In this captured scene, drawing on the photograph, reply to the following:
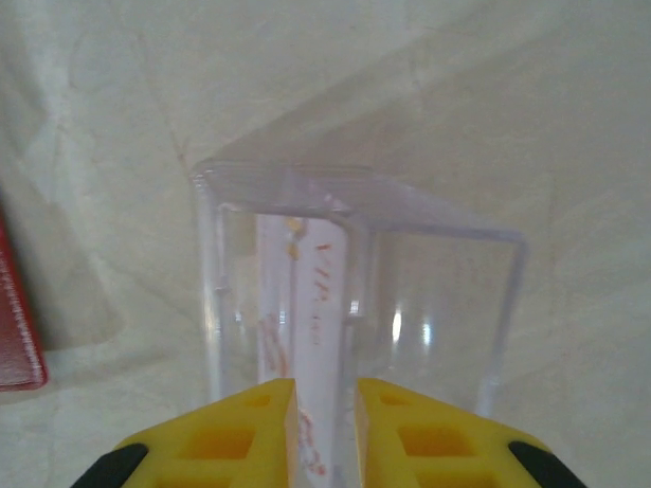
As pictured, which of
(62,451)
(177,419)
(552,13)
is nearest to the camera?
(177,419)

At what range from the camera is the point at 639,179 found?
145 millimetres

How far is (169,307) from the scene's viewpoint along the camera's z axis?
0.156m

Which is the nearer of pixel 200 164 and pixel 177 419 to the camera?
pixel 177 419

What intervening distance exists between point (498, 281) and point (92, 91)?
154 mm

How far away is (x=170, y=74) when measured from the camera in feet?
0.421

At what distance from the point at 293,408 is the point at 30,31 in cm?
13.3

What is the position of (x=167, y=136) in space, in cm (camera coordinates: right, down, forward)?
(-5.2, -3.5, 13.5)

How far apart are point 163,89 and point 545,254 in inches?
5.68

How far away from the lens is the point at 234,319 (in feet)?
0.520

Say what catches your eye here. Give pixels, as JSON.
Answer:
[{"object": "pale card", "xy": [309, 306]}]

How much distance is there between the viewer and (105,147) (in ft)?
0.444

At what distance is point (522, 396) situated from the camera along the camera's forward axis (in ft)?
0.577

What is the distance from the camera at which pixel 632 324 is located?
165 mm

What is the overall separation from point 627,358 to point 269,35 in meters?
0.185

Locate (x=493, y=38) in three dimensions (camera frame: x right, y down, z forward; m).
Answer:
(0.052, -0.063, 0.128)

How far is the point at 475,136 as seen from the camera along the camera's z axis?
0.138 metres

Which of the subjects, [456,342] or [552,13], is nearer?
[552,13]
